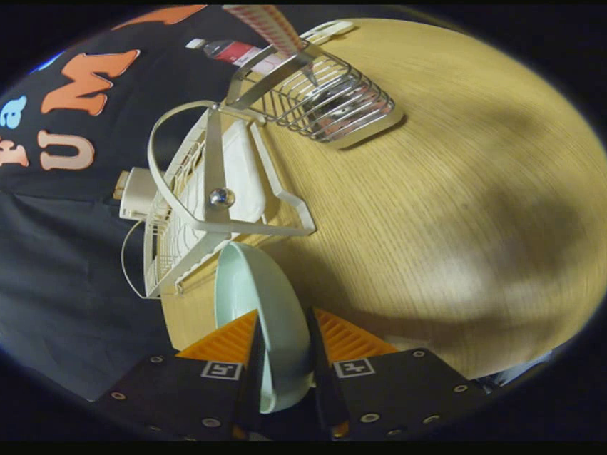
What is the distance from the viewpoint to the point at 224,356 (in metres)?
0.085

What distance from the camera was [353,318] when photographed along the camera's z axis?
0.510ft

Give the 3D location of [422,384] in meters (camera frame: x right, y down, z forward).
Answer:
(0.045, 0.062, 0.055)

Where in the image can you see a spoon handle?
(305, 66)

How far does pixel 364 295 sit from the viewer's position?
153mm

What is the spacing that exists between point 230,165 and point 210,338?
0.916 ft

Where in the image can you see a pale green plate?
(259, 291)

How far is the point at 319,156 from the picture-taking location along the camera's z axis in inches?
7.99

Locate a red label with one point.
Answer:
(230, 50)

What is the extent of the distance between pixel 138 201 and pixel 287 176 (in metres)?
0.547

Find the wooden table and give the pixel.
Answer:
(441,202)

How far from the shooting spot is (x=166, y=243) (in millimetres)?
544

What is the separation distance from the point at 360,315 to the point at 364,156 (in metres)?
0.133

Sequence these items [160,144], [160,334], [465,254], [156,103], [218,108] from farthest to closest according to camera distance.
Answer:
[160,334]
[160,144]
[156,103]
[218,108]
[465,254]

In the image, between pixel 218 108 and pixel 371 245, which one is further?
pixel 218 108

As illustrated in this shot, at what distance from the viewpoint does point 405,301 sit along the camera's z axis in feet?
0.427

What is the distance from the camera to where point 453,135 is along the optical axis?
114 millimetres

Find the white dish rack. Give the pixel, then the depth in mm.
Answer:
[212, 195], 150 mm

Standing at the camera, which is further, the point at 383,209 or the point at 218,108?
the point at 218,108

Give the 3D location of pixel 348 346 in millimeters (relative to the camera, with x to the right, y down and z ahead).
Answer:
(23, 64, 97)

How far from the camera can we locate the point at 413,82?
0.134 metres

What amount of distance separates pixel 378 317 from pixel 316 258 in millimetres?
76

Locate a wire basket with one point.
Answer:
(330, 98)
